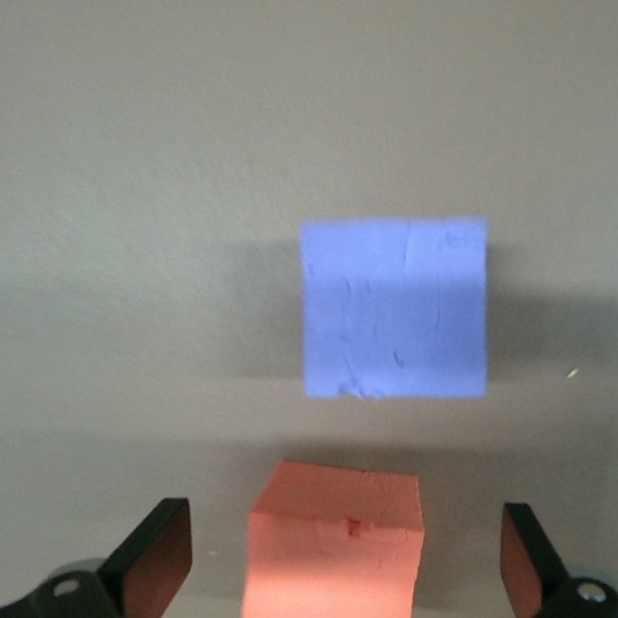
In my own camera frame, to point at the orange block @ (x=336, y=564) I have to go down.
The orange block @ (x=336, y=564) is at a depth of 18.3 cm.
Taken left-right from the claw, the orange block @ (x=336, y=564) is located 0.5 cm left.
